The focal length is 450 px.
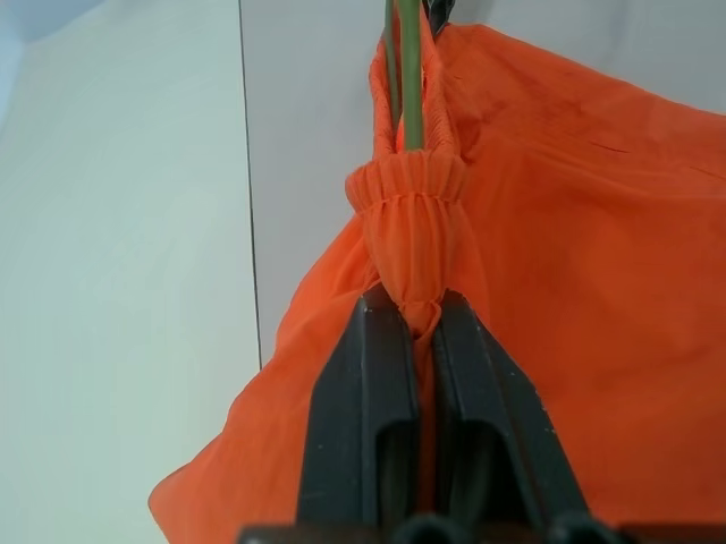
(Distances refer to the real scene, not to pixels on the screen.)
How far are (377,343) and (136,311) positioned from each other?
1.152ft

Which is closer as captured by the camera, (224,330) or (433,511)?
(433,511)

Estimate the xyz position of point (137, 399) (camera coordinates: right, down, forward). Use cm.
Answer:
(-16.7, 9.5, 33.0)

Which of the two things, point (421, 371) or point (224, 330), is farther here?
point (224, 330)

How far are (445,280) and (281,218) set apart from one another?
0.914ft

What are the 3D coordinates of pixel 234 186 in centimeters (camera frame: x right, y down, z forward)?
(-10.9, -7.4, 38.0)

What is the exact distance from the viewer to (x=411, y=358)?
69mm

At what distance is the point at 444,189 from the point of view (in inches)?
3.22

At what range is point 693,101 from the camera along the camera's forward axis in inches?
9.95

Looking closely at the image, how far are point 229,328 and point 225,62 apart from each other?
11.59 inches

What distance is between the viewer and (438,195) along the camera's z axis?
0.081 metres

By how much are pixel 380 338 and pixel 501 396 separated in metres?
0.020

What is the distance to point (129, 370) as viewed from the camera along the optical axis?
1.130ft

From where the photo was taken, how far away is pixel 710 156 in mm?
215

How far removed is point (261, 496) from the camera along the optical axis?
0.299 ft

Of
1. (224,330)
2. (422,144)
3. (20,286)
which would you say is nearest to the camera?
(422,144)

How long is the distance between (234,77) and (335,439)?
1.498 ft

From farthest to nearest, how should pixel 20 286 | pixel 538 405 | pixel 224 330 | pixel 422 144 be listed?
pixel 20 286, pixel 224 330, pixel 422 144, pixel 538 405

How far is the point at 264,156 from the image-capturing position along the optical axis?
37.9cm

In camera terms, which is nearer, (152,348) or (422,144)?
(422,144)

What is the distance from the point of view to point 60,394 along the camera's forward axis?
36.5cm

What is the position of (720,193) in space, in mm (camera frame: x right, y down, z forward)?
(168, -37, 207)

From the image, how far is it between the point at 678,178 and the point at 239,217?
0.294 m
